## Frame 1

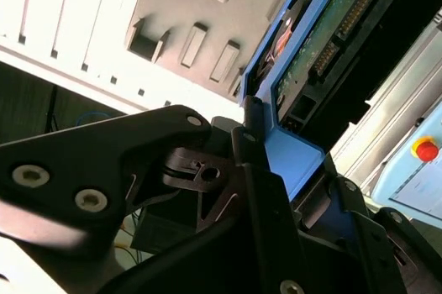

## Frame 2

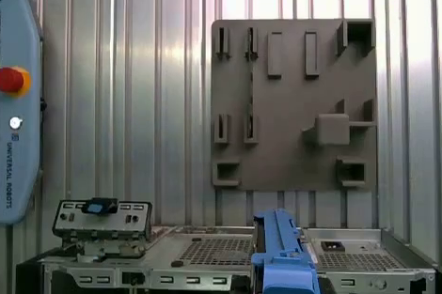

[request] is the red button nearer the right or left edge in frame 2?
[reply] left
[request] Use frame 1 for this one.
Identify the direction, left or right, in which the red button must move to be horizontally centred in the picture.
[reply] left
